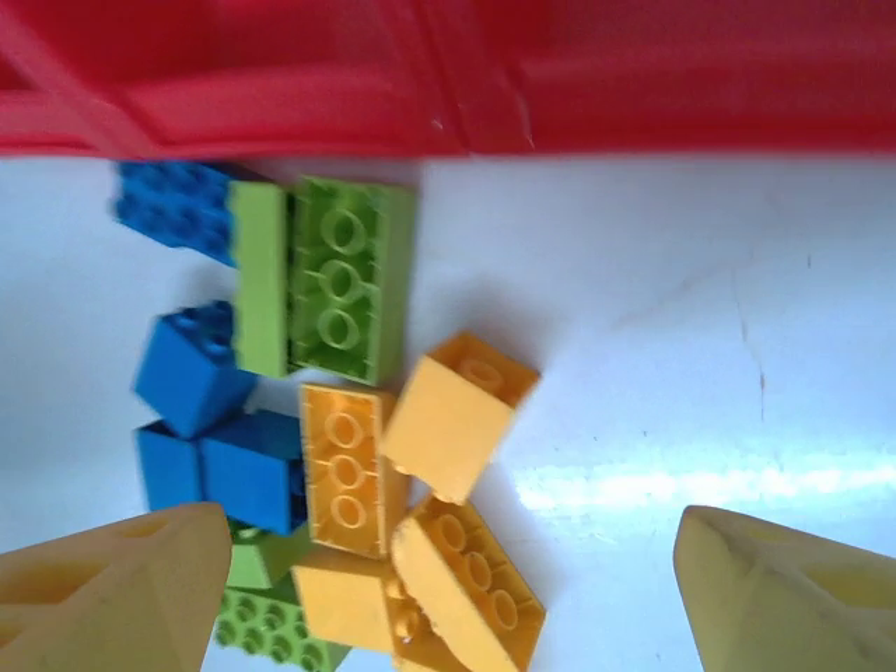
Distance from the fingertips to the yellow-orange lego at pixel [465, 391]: 66mm.
